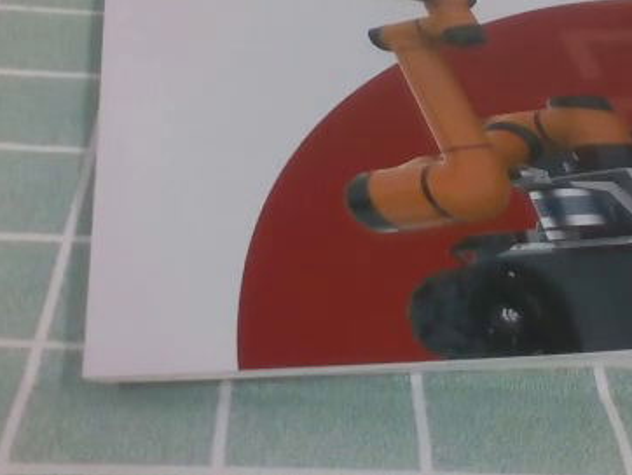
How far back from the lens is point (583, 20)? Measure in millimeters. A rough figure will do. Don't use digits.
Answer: Four hundred two millimetres.
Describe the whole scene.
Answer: A white printed sheet or booklet lies on a pale green surface with a grid of white lines. Its picture shows an orange robot arm on a dark wheeled base, in front of a large red circular shape.
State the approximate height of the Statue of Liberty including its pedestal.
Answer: About 93 metres
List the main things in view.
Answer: A printed sheet or booklet and a checked surface
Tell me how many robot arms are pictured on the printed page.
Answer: One
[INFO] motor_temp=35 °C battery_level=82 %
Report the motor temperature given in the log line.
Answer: The motor temperature is 35 °C.
